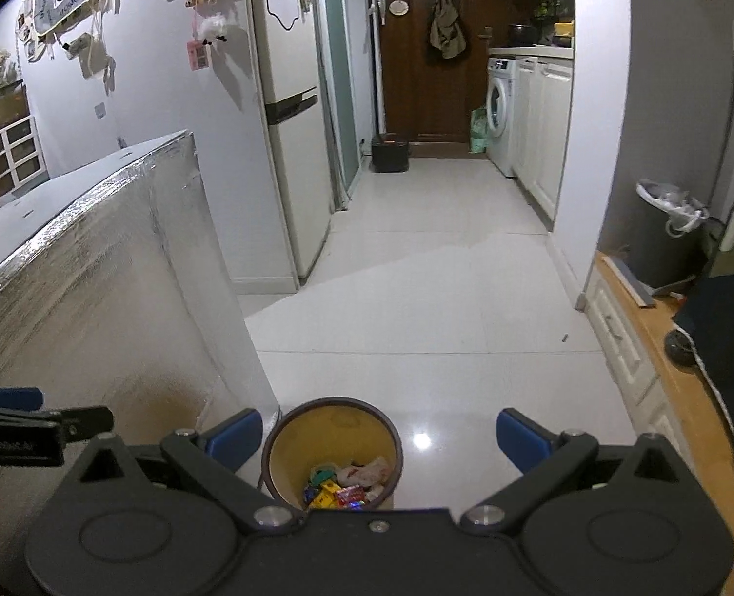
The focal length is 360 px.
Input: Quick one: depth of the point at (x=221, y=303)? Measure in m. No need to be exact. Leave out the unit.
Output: 0.64
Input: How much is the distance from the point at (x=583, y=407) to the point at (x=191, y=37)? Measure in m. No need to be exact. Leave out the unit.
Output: 1.63
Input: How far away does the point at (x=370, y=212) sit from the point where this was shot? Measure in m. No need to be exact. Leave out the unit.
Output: 1.95
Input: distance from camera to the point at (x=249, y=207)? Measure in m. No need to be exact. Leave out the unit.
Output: 1.20
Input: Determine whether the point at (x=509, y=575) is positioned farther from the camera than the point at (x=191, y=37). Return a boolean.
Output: false
